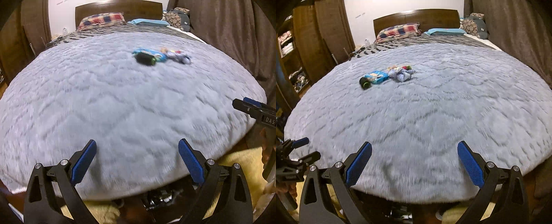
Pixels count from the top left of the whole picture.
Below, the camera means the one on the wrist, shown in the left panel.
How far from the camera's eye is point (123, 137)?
0.127 m

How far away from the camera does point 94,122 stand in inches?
5.29

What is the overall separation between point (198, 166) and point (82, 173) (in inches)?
3.74

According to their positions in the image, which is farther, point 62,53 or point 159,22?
point 159,22

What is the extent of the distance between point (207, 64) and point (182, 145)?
1.077ft

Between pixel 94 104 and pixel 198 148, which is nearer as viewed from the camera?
pixel 198 148

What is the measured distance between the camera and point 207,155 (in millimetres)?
117

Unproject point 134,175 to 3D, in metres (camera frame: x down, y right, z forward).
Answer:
(0.072, -0.004, 0.104)

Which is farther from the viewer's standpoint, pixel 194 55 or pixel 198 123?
pixel 194 55

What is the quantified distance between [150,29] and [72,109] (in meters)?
1.068

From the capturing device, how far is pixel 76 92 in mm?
166

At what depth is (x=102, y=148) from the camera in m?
0.118

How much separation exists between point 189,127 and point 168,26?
1730 mm

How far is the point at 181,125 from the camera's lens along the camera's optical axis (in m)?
0.139

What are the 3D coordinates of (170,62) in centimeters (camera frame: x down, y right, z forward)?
(-13.4, 8.8, 26.1)

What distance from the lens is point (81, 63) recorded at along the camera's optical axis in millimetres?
240

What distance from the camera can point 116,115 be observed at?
143 mm
